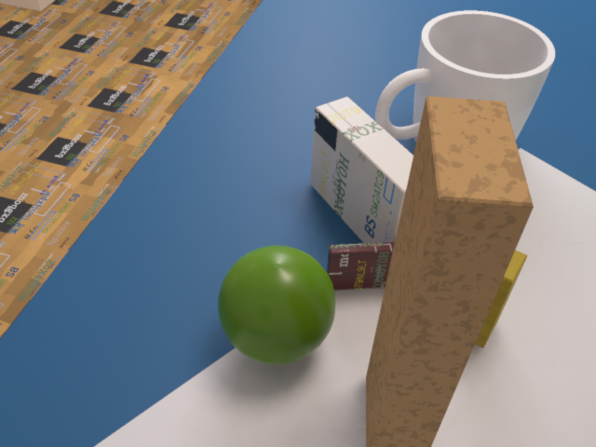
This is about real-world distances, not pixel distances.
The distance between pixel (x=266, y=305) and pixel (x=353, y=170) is 129 mm.
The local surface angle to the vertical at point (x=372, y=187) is 0 degrees.
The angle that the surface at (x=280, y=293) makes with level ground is 26 degrees.
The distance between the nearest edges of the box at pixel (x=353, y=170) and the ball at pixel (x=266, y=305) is 58 mm.
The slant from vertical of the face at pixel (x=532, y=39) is 2 degrees.
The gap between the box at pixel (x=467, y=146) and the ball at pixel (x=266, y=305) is 25 mm.
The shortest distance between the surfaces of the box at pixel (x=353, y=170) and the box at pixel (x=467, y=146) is 83 mm.
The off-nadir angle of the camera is 44 degrees.
